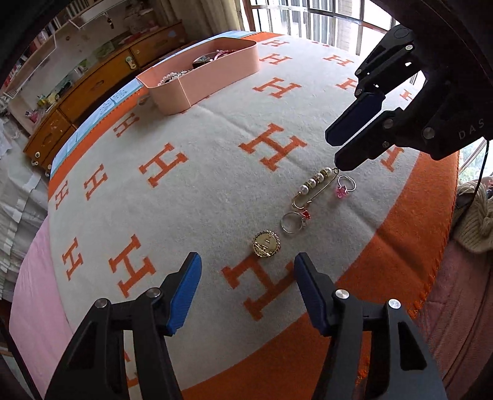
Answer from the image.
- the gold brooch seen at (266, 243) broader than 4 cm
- No
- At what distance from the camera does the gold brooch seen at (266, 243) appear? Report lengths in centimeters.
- It's roughly 13.3 cm from the lens.
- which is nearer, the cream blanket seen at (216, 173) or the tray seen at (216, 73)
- The cream blanket sits closer.
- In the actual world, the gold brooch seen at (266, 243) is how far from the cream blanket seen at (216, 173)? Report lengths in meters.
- roughly 0.077 m
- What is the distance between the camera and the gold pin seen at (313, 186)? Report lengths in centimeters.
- The camera is 14.3 cm from the gold pin seen at (313, 186).
